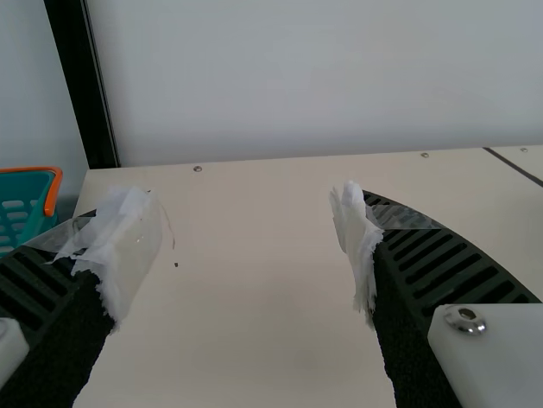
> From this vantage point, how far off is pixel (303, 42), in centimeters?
Looks like 53.3 cm.
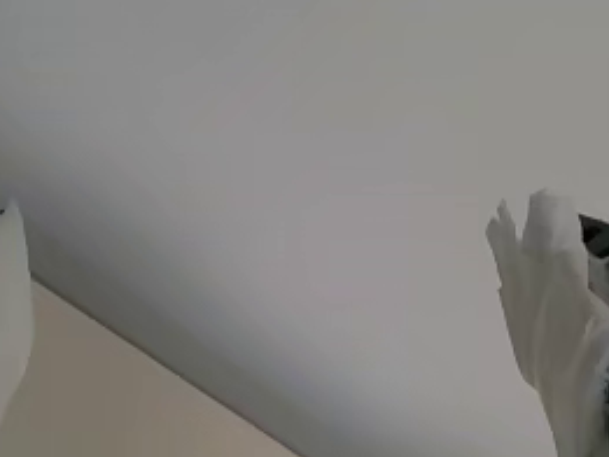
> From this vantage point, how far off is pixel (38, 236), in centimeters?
Looks like 56.6 cm.
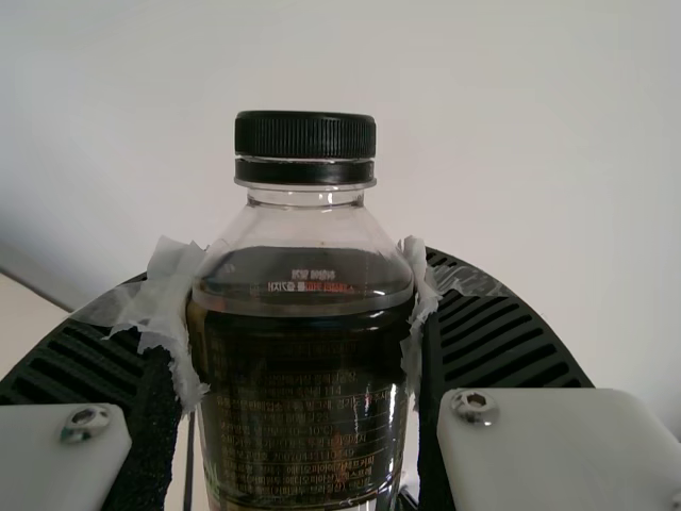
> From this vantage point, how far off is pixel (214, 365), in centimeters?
Looks like 9.5 cm.
